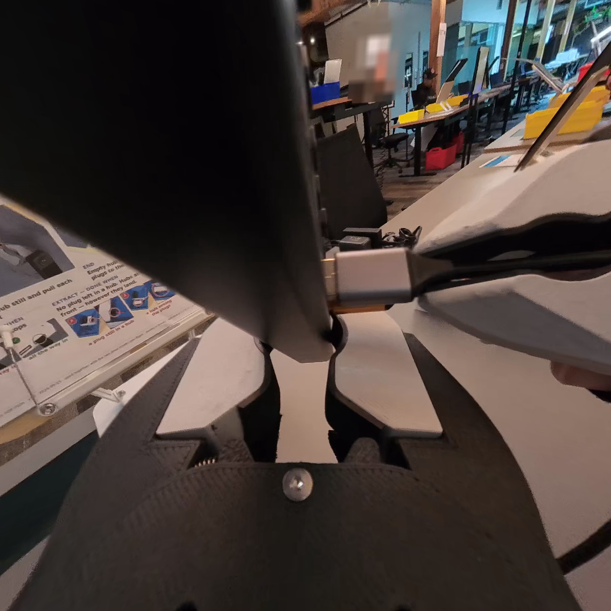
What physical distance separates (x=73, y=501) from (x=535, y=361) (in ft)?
1.524

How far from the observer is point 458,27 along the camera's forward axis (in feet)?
15.002

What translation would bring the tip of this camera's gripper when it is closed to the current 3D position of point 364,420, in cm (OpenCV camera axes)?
(1.5, 3.8, -7.9)

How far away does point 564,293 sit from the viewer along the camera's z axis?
0.061 m

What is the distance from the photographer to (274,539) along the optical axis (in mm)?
43

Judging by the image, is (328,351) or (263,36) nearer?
(263,36)

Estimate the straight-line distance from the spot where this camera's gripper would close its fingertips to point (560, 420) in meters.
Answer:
0.343

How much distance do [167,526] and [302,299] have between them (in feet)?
0.161

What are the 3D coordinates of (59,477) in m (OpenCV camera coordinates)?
(-0.340, 0.238, 0.354)

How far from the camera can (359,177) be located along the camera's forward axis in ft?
3.493

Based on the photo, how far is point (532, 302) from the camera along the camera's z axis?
62mm

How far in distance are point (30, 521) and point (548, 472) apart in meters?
0.585

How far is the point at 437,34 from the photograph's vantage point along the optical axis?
4474 mm

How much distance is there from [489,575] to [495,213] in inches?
2.97

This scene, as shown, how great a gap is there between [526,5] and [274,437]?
22.965ft

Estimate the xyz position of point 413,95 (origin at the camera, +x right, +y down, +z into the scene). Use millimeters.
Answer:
(1774, -3447, 4210)

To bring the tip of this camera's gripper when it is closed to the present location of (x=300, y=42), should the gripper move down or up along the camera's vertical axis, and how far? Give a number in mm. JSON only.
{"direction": "up", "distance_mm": 20}

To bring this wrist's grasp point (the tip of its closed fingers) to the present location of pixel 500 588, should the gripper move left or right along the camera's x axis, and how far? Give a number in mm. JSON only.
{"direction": "right", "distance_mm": 30}

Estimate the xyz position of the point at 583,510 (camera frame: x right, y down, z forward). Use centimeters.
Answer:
(24.3, 17.9, 22.4)

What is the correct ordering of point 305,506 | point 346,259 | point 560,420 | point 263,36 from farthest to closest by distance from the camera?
point 560,420 > point 346,259 > point 305,506 > point 263,36

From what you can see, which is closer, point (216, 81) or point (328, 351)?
point (216, 81)

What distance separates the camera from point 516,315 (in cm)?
6.4

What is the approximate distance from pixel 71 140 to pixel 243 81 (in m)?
0.020

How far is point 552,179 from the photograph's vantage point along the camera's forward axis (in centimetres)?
6.8

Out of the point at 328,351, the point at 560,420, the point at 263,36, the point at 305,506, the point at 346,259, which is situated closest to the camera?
the point at 263,36

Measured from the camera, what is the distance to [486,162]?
129.1cm

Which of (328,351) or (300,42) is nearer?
(300,42)
